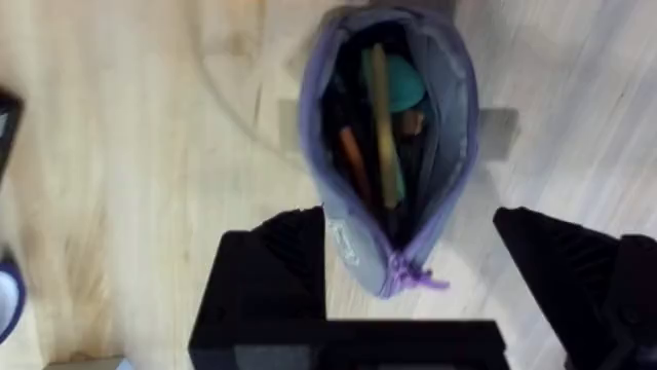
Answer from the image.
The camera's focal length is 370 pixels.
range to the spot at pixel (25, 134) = 34 cm
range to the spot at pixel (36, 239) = 39 cm
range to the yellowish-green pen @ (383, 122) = 27 cm
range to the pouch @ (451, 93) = 22 cm
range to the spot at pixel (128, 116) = 32 cm
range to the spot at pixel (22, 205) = 37 cm
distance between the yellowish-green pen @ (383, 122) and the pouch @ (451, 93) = 6 cm
